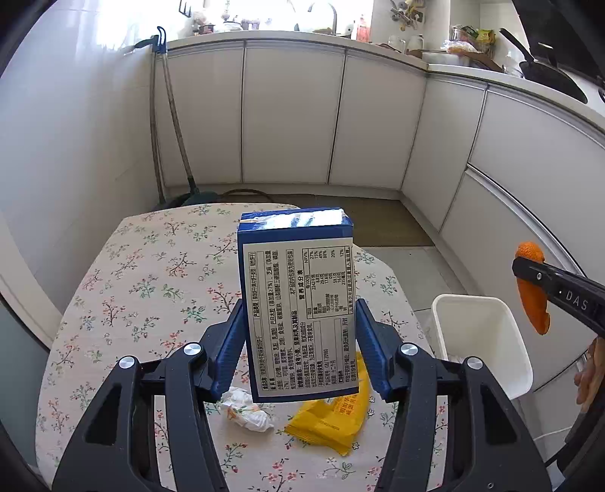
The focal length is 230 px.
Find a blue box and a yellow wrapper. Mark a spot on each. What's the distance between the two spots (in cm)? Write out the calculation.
Blue box: pixel (297, 270), depth ≈ 10.4 cm
Yellow wrapper: pixel (332, 424), depth ≈ 19.5 cm
Difference across the image ≈ 18.2 cm
Depth difference = 19.5 − 10.4 = 9.1 cm
Straight-line distance = √(difference across the image² + depth difference²) = √(18.2² + 9.1²) = 20.3 cm
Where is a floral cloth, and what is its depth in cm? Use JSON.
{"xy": [165, 277], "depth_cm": 34.2}
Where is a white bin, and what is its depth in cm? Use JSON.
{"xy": [467, 325], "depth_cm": 39.0}
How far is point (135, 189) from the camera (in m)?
0.696
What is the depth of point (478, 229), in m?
0.628
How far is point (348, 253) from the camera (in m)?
0.107
